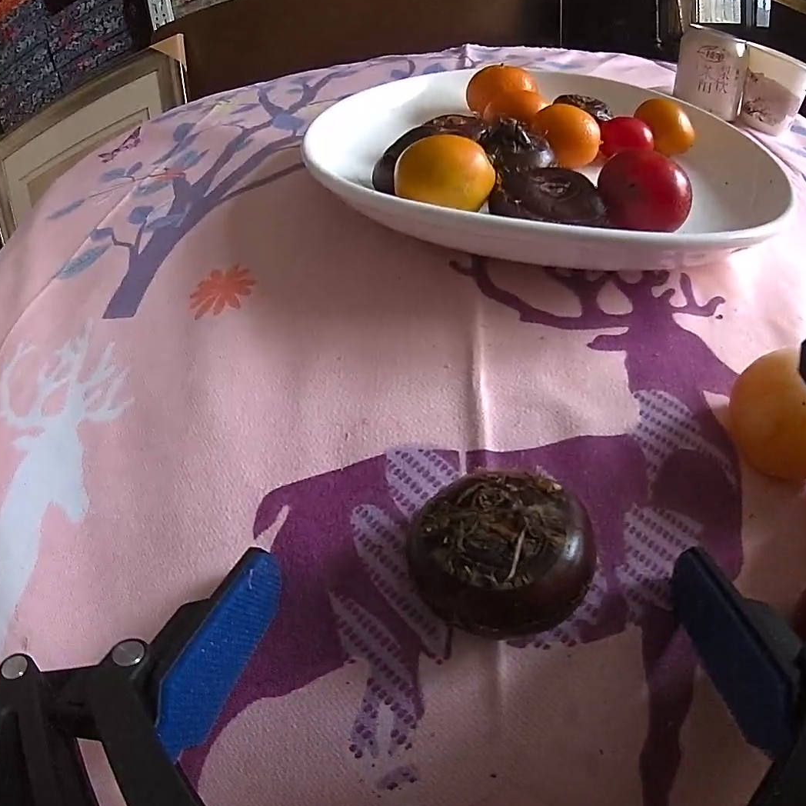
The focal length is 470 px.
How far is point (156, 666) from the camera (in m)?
0.062
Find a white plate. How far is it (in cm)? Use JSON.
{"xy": [743, 192], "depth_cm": 20.6}
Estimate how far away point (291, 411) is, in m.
0.140
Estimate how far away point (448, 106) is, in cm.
27.0
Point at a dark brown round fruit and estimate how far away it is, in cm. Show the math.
Location: (500, 547)
Endpoints: (407, 554), (594, 554)
Apparent span = 594 - 407 = 187 px
Actual span ≈ 4.0 cm
Depth = focal length × actual span / apparent span = 470 × 4.0 / 187 = 10.1 cm
